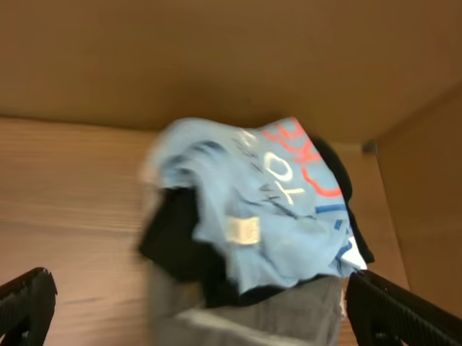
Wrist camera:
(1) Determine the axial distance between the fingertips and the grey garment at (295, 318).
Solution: 195 mm
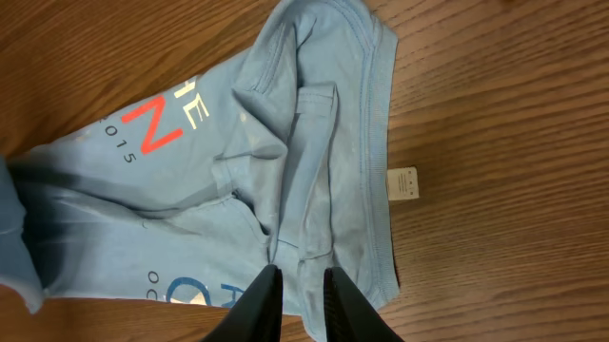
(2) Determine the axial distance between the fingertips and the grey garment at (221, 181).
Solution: 180 mm
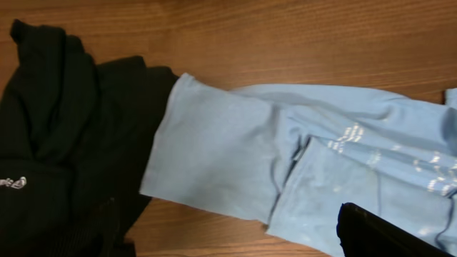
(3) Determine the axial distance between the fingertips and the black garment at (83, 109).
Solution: 230 mm
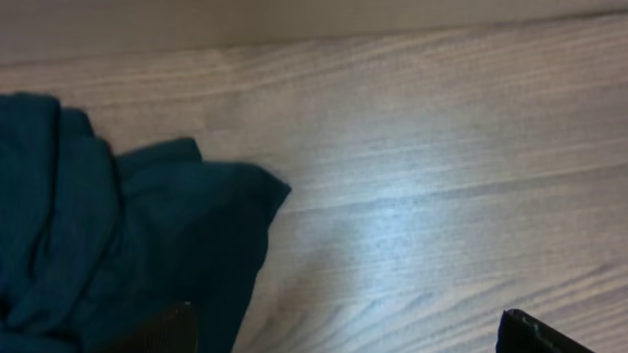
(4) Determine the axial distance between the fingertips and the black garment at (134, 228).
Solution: 183 mm
